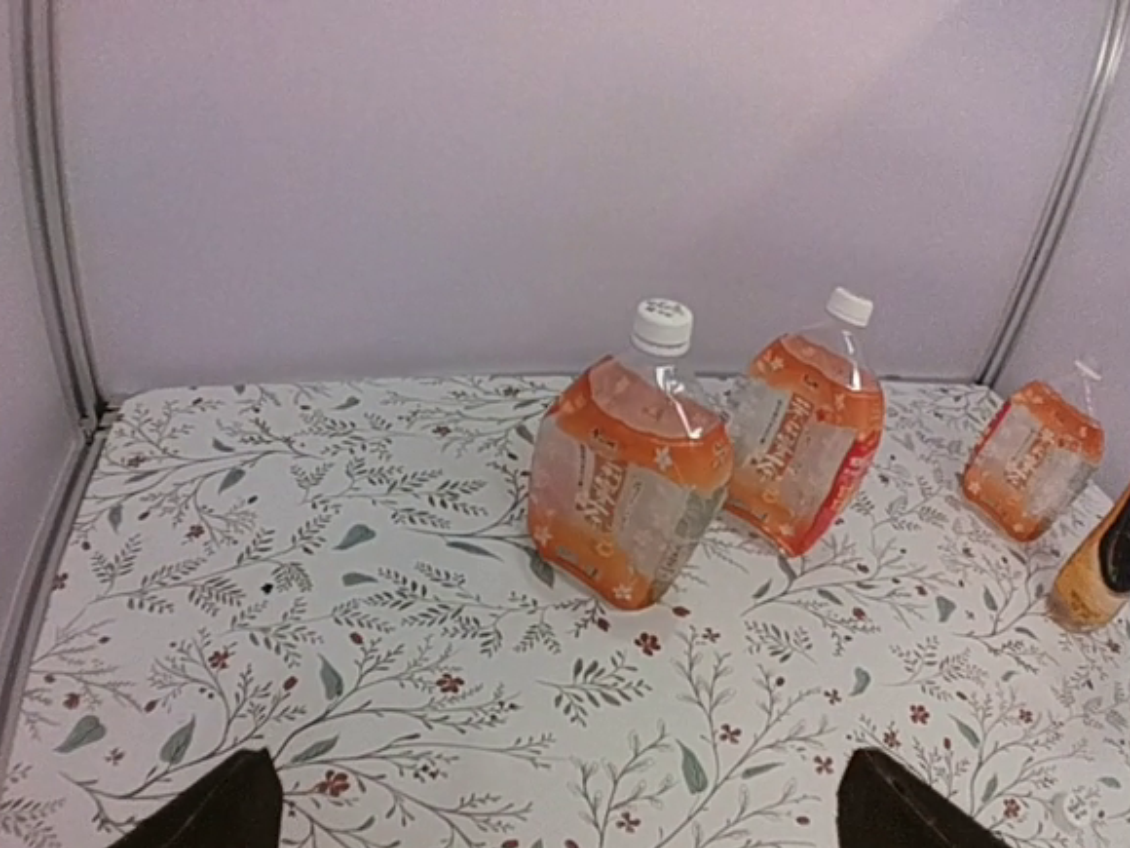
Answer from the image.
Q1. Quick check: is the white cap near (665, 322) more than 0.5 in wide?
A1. Yes.

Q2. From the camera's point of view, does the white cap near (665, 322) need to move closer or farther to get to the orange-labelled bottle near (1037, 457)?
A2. farther

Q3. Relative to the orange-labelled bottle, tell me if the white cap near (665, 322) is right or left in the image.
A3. left

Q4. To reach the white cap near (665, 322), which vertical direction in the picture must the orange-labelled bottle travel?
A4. up

